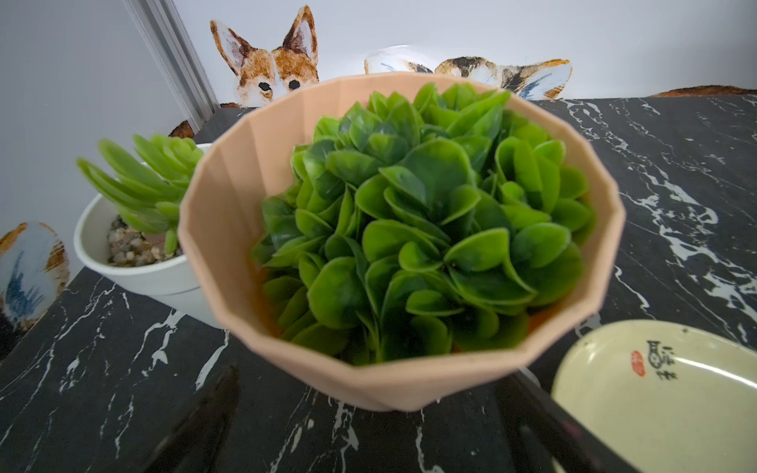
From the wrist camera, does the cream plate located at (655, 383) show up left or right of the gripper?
right
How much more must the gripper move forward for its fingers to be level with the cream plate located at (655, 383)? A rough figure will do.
3 centimetres
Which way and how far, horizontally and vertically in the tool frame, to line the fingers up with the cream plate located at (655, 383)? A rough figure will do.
right: 15 centimetres; down: 4 centimetres
